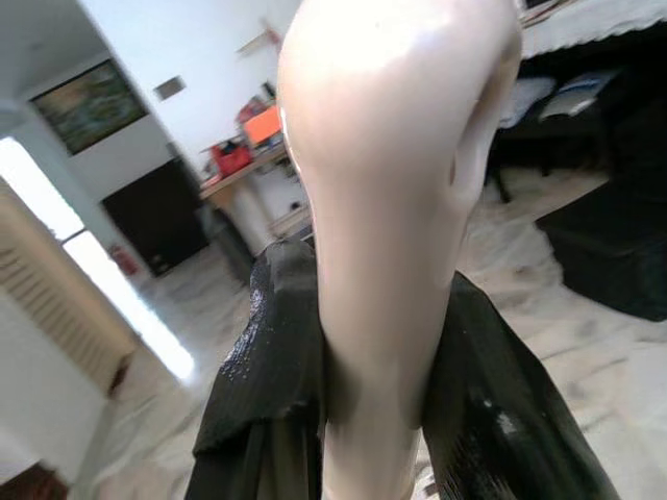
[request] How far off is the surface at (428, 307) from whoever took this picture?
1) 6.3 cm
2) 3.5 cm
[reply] 1
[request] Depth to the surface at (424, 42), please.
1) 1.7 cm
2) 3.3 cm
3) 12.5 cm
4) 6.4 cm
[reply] 4
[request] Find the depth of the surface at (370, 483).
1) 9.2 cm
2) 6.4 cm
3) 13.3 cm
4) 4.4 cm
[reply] 1
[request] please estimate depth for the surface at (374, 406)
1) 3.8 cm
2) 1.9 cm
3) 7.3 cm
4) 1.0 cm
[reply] 3
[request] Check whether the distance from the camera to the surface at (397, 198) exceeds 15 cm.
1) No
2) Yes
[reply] 1
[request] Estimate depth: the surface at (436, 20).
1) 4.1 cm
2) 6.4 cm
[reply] 2
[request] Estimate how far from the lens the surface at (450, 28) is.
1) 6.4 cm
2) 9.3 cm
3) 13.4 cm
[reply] 1
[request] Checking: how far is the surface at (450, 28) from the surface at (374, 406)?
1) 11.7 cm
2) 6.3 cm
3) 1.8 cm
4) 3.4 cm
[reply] 2
